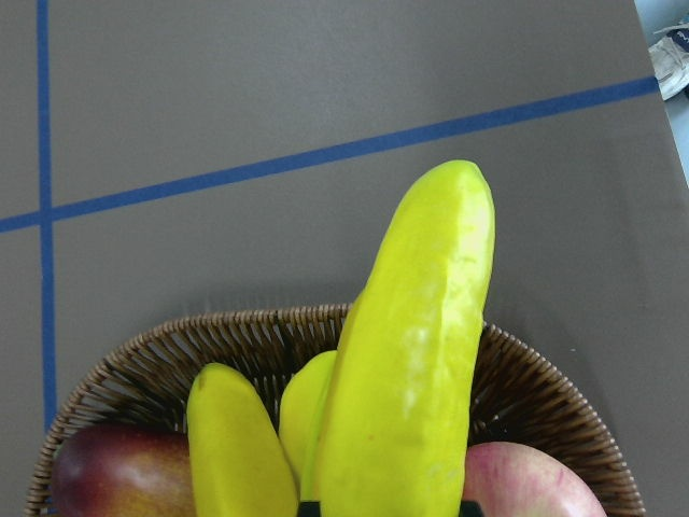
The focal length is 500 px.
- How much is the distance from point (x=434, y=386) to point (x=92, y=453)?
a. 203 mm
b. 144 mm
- a. 203 mm
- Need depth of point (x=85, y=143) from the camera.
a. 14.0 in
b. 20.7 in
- a. 14.0 in
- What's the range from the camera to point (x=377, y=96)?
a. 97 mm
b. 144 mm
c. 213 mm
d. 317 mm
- d. 317 mm
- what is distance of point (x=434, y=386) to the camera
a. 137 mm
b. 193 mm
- a. 137 mm
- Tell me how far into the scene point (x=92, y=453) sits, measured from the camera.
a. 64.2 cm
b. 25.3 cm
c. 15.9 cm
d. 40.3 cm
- b. 25.3 cm
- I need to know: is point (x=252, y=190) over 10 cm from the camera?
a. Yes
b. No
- a. Yes
